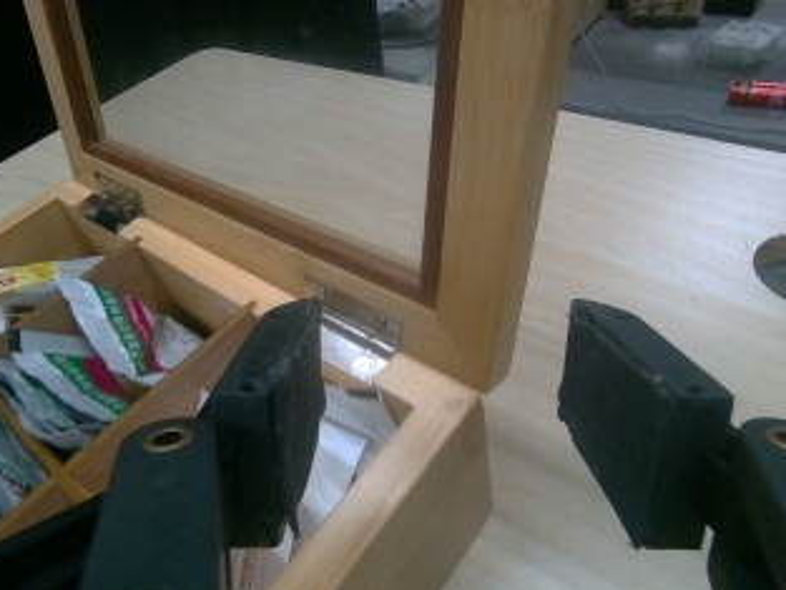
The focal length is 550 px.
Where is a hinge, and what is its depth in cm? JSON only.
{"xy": [360, 330], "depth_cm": 16.0}
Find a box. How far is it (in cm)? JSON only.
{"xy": [219, 254], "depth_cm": 19.6}
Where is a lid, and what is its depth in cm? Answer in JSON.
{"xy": [355, 182], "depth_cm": 15.6}
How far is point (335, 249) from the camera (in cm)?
16.1
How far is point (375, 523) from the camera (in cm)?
12.1
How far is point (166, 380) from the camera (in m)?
0.159
